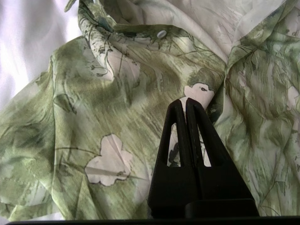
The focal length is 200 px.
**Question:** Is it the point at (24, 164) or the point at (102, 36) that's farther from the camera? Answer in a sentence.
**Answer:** The farther one is the point at (102, 36).

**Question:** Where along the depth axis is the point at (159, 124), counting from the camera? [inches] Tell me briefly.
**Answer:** 8.4 inches or so.

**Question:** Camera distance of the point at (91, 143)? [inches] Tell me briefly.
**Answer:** Roughly 7.4 inches.

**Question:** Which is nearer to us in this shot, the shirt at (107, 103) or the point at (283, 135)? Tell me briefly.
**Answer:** Looks like the shirt at (107, 103).

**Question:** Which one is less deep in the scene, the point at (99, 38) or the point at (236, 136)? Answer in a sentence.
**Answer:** That's the point at (99, 38).

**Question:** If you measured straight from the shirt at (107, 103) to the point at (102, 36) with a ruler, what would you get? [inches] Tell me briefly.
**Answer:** 2.7 inches

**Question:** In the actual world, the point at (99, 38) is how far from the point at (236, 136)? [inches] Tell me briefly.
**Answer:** Close to 7.9 inches.

